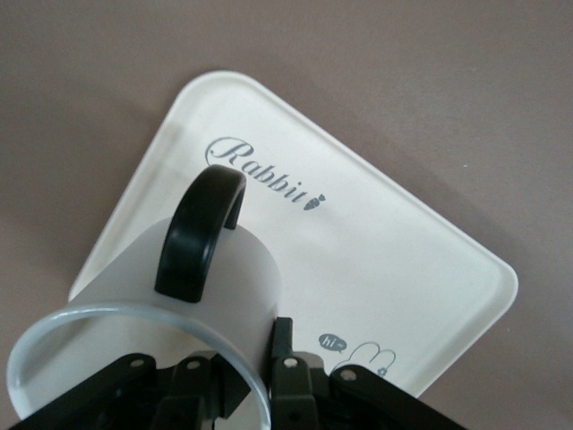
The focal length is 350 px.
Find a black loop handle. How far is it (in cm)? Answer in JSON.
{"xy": [209, 206], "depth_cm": 11.4}
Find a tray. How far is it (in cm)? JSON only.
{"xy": [390, 291], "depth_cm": 28.1}
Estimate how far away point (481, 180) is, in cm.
25.4
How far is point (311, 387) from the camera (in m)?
0.105
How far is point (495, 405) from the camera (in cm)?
35.2
